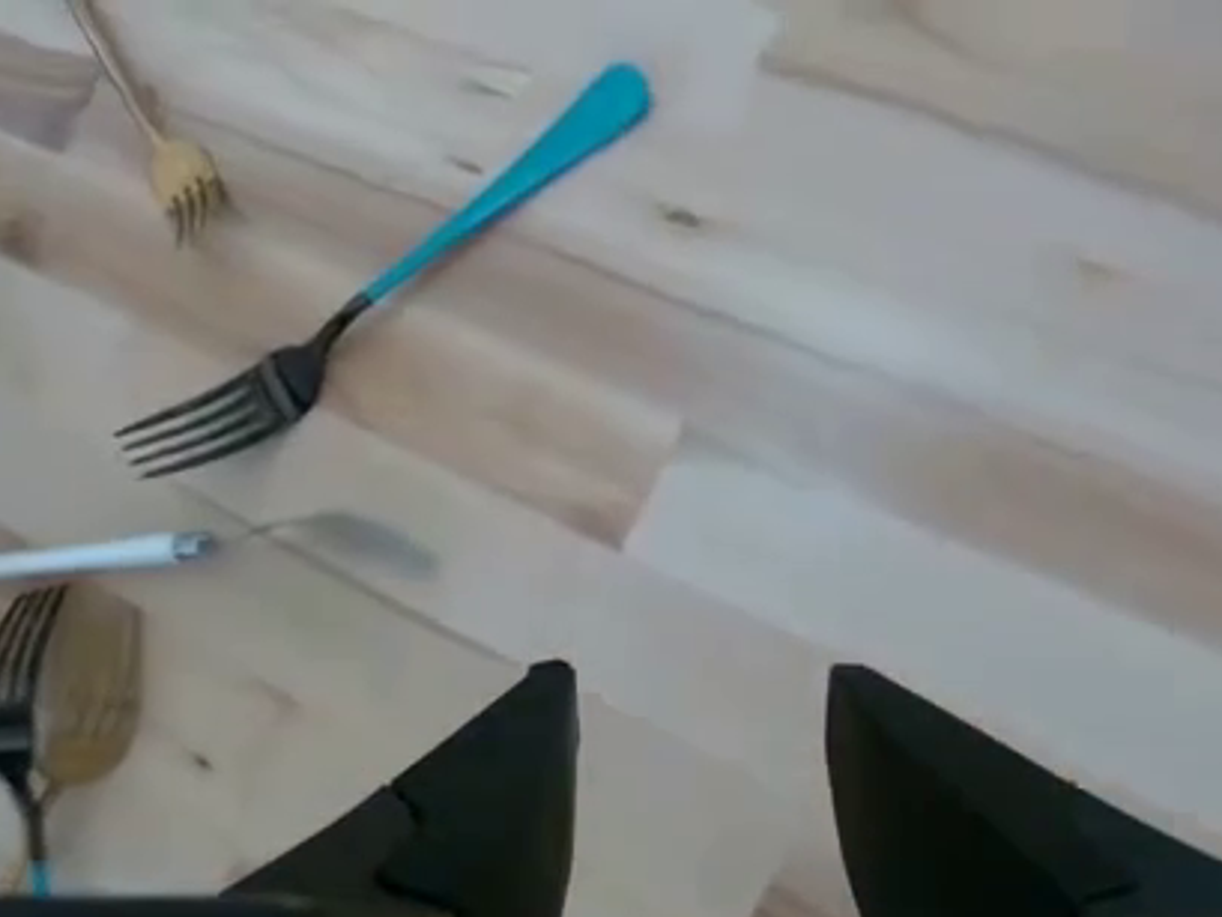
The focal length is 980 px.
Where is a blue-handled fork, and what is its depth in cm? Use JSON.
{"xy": [219, 422], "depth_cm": 33.1}
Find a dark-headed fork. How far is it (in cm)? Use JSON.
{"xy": [7, 685], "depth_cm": 31.3}
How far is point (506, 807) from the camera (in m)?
0.07
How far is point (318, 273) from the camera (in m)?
0.33
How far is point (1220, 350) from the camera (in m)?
0.26
